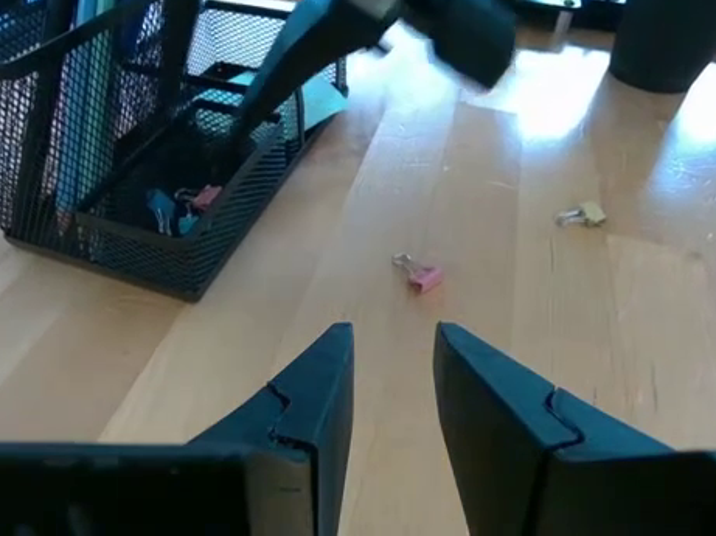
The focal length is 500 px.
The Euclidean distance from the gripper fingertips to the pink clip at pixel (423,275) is 13 centimetres.
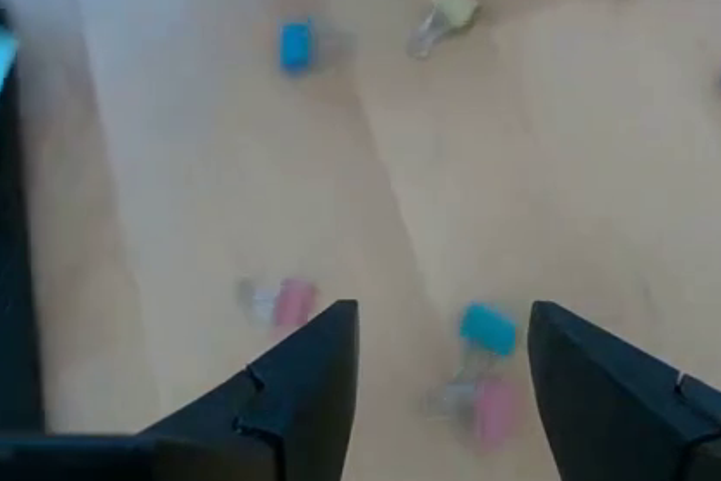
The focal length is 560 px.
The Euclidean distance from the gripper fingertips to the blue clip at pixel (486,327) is 5 centimetres.
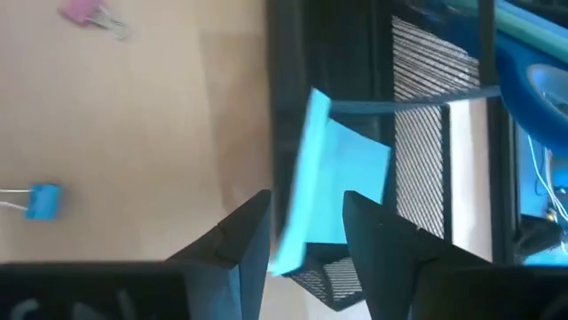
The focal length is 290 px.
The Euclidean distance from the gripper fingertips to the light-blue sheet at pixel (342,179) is 10 centimetres.
